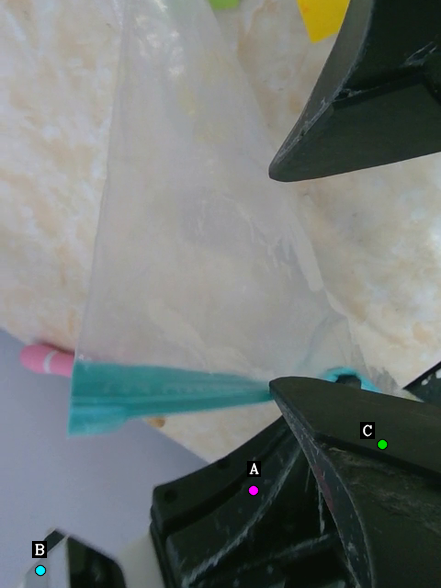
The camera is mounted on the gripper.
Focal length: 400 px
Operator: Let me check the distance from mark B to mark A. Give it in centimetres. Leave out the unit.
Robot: 9.8
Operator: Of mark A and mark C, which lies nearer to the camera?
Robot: mark C
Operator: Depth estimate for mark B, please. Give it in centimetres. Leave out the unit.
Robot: 17.5
